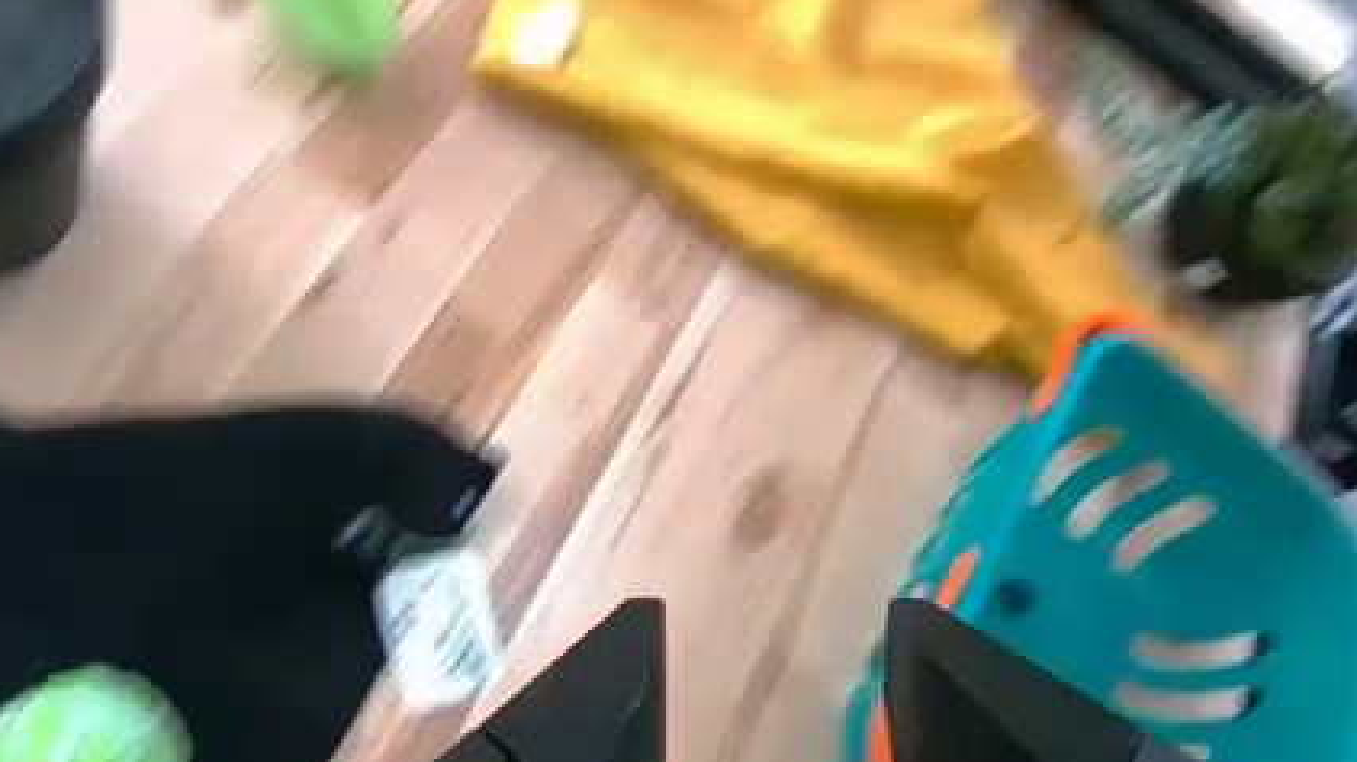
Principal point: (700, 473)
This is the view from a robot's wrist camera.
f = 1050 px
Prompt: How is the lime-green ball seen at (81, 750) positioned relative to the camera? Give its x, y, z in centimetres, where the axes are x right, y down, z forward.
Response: -16.7, 7.5, 28.0

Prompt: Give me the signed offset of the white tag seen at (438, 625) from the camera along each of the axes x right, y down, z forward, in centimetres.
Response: -9.1, 5.4, 36.7

